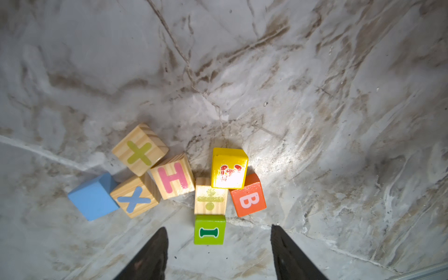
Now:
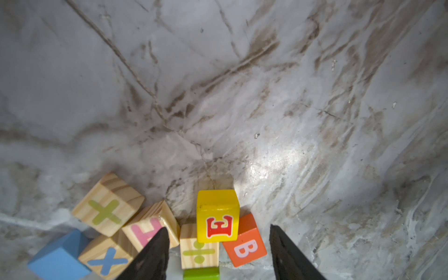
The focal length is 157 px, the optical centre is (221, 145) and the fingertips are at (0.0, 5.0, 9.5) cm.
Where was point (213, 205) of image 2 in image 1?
[226, 156]
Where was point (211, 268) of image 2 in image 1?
[218, 215]
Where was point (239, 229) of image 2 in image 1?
[245, 182]
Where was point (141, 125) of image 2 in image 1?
[174, 85]
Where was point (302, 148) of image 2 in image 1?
[301, 119]
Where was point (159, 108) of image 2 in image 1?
[190, 72]
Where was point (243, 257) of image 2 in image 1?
[247, 207]
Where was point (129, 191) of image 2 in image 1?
[157, 140]
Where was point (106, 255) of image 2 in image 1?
[133, 193]
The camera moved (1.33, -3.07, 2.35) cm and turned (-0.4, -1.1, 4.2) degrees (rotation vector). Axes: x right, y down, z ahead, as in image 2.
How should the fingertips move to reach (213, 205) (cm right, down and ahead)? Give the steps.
Same point in image 1: (226, 156)
Lens distortion: small
With the camera's turn undone = (226, 156) rotated by (0.4, 1.1, -4.2) degrees = (230, 154)
Shift in y = 154 - 205 = -51 px
Pixels from centre = 154 - 145 = 9 px
Depth = (focal length * move down - pixels from centre * move ahead) / shift = (157 * (-3.07) - 9 * 2.35) / (-51) = (-481.99 - 21.15) / (-51) = -503.14 / (-51) = 9.9 cm
Right of the camera ≈ -0.5 cm
Down from the camera ≈ 3.5 cm
Offset = (right, down, depth) - fingertips = (-0.5, 3.5, 9.9) - (0.0, 5.0, 9.5) = (-0.5, -1.5, 0.4) cm
Between the fingers? maybe
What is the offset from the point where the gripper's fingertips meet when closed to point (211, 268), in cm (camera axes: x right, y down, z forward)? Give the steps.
Same point in image 1: (218, 215)
Lens distortion: small
With the camera's turn undone = (218, 215) rotated by (0.4, 1.1, -4.2) degrees = (226, 214)
Shift in y = 214 - 268 = -54 px
Pixels from centre = 214 - 145 = 69 px
Depth = (focal length * move down - pixels from centre * move ahead) / shift = (157 * (-3.07) - 69 * 2.35) / (-54) = (-481.99 - 162.15) / (-54) = -644.14 / (-54) = 11.9 cm
Right of the camera ≈ -0.7 cm
Down from the camera ≈ 8.7 cm
Offset = (right, down, depth) - fingertips = (-0.7, 8.7, 11.9) - (0.0, 5.0, 9.5) = (-0.7, 3.7, 2.4) cm
Between the fingers? no
